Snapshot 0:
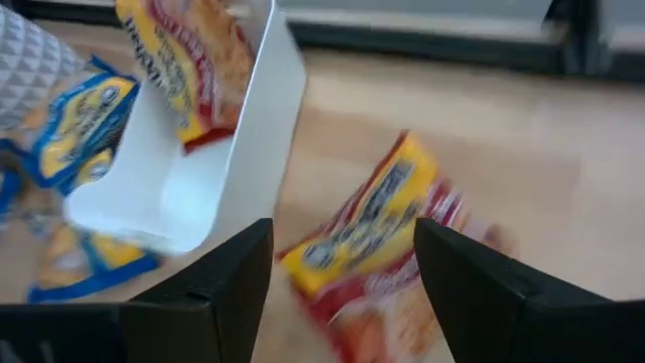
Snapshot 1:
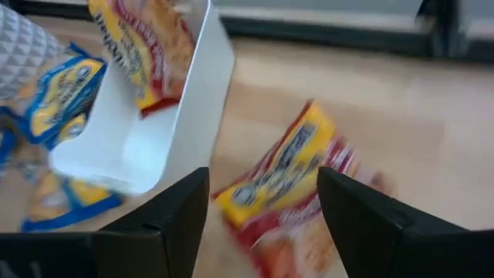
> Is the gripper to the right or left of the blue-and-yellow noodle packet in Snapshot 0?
right
